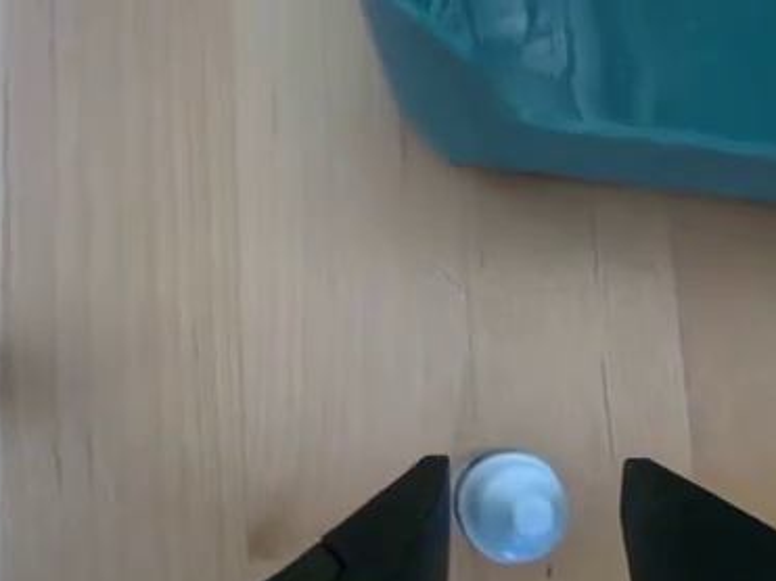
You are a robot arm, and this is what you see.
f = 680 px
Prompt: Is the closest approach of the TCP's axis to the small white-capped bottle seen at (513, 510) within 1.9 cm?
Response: yes

